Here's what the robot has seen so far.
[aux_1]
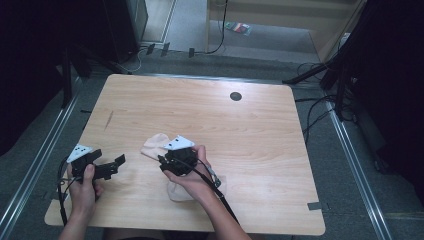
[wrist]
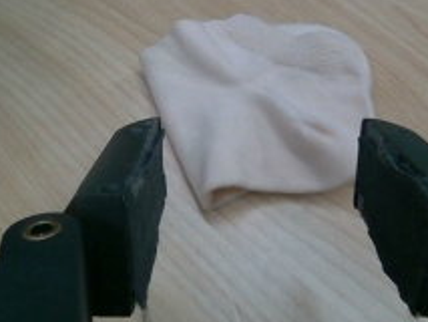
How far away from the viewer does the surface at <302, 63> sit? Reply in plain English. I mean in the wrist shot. The surface at <302, 63> is at a depth of 183 mm.
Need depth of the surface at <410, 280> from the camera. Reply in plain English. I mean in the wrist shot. The distance from the camera to the surface at <410, 280> is 79 mm.
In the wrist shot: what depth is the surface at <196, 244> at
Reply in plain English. The surface at <196, 244> sits 164 mm from the camera.
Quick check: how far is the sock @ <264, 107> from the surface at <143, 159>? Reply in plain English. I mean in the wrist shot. From the sock @ <264, 107> to the surface at <143, 159> it is 97 mm.
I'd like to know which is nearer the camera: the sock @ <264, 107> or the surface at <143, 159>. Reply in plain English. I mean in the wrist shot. When the sock @ <264, 107> and the surface at <143, 159> are compared by distance to the camera, the closer is the surface at <143, 159>.
